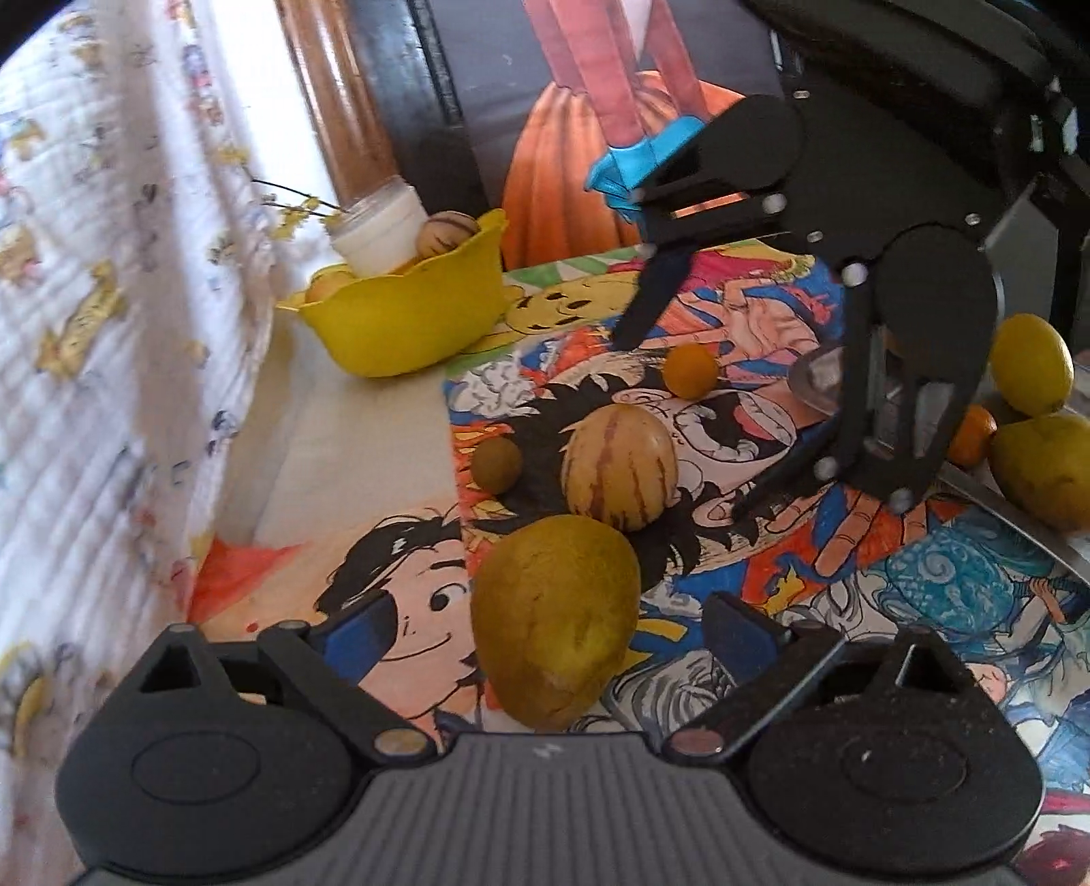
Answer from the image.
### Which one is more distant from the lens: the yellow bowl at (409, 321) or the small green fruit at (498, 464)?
yellow bowl

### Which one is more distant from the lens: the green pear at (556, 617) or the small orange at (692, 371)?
small orange

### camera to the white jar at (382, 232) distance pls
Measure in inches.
13.6

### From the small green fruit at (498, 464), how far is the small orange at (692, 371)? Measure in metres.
0.122

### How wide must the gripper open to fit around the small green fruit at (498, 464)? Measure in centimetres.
2.7

